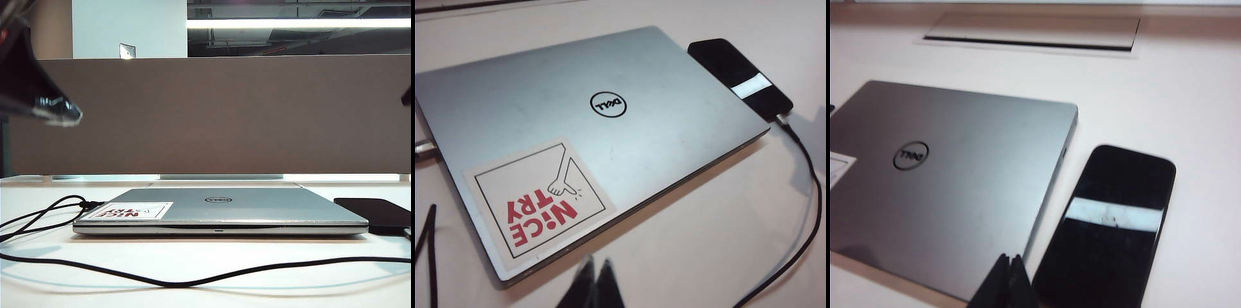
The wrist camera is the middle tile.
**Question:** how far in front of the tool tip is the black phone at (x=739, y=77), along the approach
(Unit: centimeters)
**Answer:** 35.3

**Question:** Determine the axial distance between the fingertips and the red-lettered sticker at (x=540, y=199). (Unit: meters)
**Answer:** 0.120

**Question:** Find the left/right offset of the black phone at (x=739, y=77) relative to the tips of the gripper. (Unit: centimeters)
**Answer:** right by 16.7

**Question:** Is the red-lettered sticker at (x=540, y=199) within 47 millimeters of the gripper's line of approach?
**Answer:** No.

